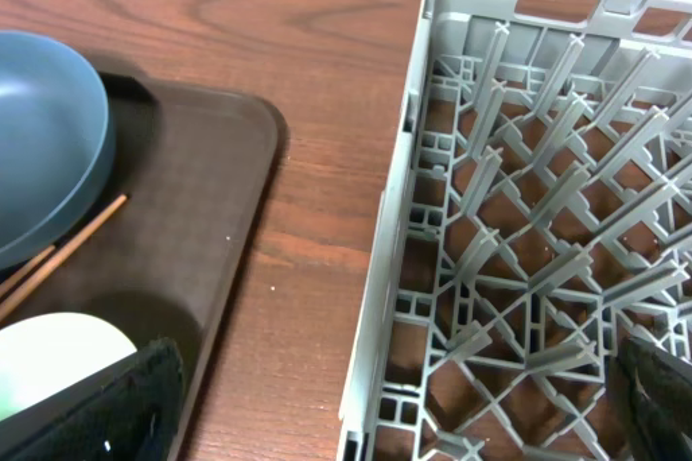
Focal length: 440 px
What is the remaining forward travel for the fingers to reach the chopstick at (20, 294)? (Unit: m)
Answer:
0.174
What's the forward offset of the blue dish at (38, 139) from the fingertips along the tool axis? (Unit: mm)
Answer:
271
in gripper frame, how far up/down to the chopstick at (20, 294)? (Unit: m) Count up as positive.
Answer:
-0.101
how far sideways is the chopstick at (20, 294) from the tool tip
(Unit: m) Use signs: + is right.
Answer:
-0.254
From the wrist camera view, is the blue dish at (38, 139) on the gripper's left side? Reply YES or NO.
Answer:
YES.
